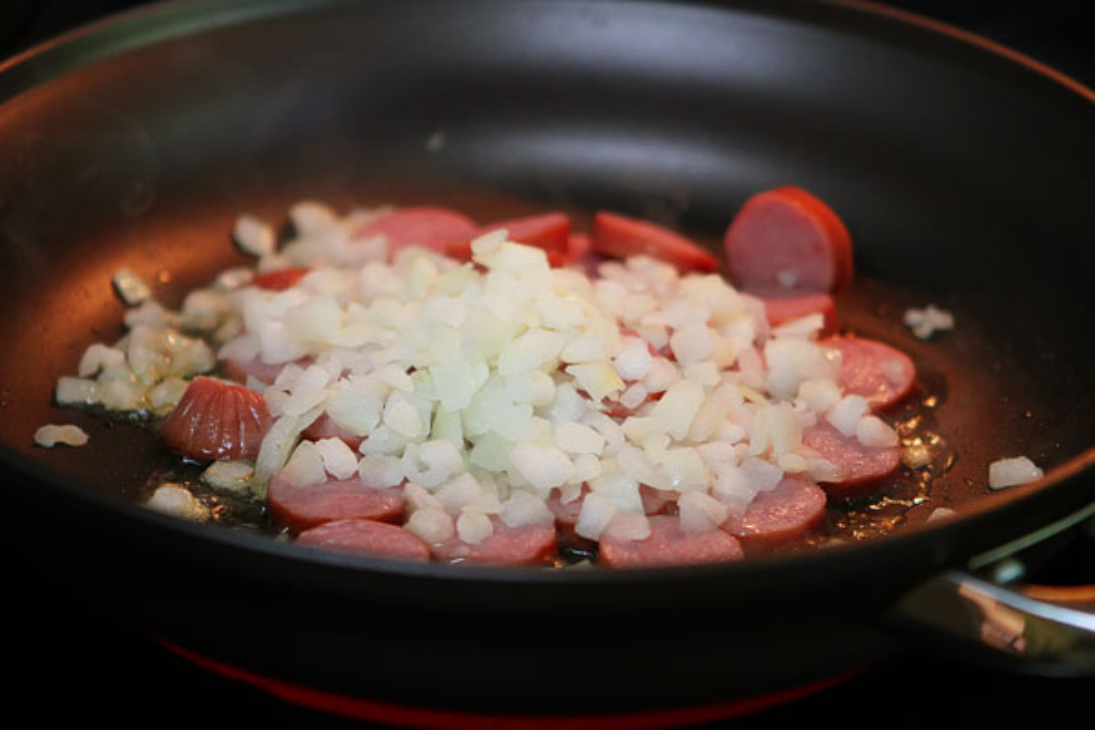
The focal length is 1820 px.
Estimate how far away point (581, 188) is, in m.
0.43
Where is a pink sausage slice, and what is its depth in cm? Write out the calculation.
Location: (670, 546)
Opposite edges: (601, 550), (740, 544)
Size in pixels = √((740 - 601)² + (550 - 544)²) = 139 px
Real size ≈ 2.4 cm
Distance from the camera = focal length · real size / size in pixels = 1820 · 2.4 / 139 = 31.4 cm
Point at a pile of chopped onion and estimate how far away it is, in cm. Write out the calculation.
Location: (495, 378)
Opposite edges: (93, 349), (889, 429)
Size in pixels = √((889 - 93)² + (429 - 349)²) = 800 px
Real size ≈ 14.8 cm
Distance from the camera = focal length · real size / size in pixels = 1820 · 14.8 / 800 = 33.7 cm
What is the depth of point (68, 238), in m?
0.38
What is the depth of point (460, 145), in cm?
43.2
